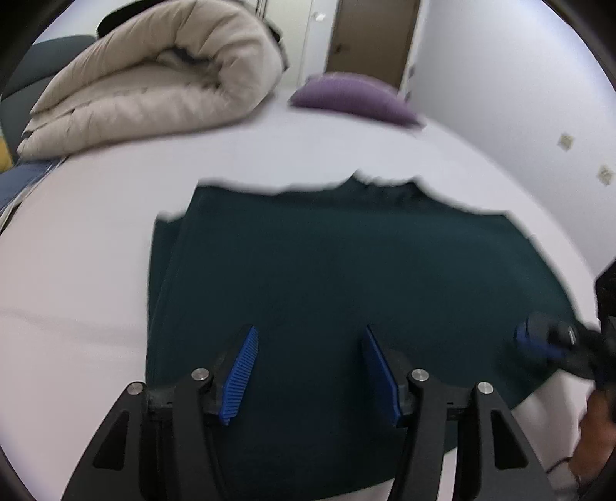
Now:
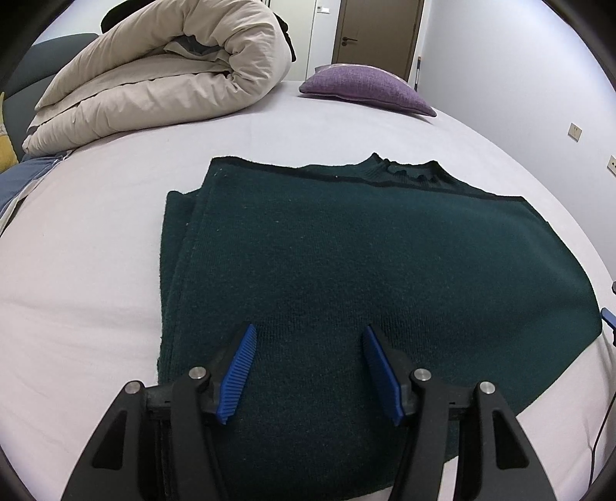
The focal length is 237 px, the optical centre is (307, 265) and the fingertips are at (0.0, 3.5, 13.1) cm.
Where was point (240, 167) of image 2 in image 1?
[222, 194]
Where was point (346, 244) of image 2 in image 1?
[326, 261]
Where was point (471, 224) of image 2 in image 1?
[446, 245]
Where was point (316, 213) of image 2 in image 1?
[296, 234]
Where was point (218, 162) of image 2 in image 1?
[202, 190]
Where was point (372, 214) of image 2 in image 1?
[351, 234]
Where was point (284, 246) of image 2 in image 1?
[267, 264]
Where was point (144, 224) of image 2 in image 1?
[134, 243]
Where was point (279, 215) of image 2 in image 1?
[261, 237]
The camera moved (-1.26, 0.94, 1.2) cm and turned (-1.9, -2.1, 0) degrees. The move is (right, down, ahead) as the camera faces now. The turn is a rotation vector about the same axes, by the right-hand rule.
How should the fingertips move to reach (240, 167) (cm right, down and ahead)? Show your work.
Match in image 1: (222, 194)
Lens distortion: too large to triangulate
Depth ≈ 20.1 cm
Right of the camera ≈ -6.3 cm
Down from the camera ≈ -9.1 cm
Offset = (right, down, depth) − fingertips = (-6.3, -9.1, 20.1) − (0.0, 3.5, 13.1) = (-6.3, -12.6, 7.0) cm
Between the fingers? no
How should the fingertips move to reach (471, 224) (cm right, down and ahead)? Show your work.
Match in image 1: (446, 245)
Lens distortion: too large to triangulate
Depth ≈ 19.0 cm
Right of the camera ≈ 16.1 cm
Down from the camera ≈ -4.0 cm
Offset = (right, down, depth) − fingertips = (16.1, -4.0, 19.0) − (0.0, 3.5, 13.1) = (16.1, -7.5, 5.9) cm
Between the fingers? no
